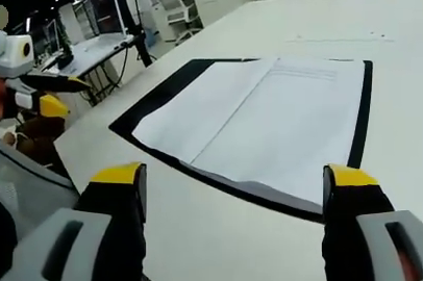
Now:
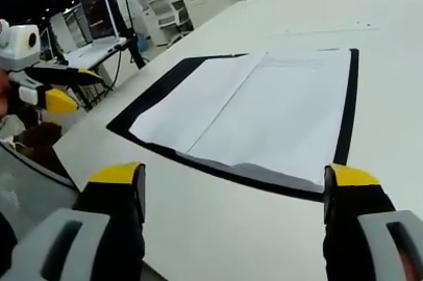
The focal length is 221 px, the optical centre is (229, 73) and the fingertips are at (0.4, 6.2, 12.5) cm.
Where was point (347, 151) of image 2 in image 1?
[358, 165]
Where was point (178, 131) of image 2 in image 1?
[183, 138]
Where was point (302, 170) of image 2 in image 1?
[310, 190]
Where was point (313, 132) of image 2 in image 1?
[323, 150]
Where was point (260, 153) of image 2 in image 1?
[268, 170]
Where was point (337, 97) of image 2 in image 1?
[349, 111]
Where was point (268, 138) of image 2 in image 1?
[277, 155]
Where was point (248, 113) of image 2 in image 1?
[257, 125]
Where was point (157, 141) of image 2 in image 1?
[161, 147]
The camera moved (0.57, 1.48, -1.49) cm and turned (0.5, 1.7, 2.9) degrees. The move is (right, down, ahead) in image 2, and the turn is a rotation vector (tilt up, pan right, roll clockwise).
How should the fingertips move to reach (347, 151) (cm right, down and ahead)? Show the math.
In image 1: (358, 165)
Lens distortion: too large to triangulate
Estimated depth: about 21.5 cm
Right of the camera: about 13.4 cm
Down from the camera: about 8.8 cm
Offset = (right, down, depth) - fingertips = (13.4, 8.8, 21.5) - (0.4, 6.2, 12.5) = (13.0, 2.6, 9.0) cm
Between the fingers? no
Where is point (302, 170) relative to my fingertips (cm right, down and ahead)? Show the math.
In image 1: (310, 190)
Lens distortion: too large to triangulate
Estimated depth: about 20.1 cm
Right of the camera: about 7.4 cm
Down from the camera: about 9.8 cm
Offset = (right, down, depth) - fingertips = (7.4, 9.8, 20.1) - (0.4, 6.2, 12.5) = (7.0, 3.6, 7.6) cm
Between the fingers? no
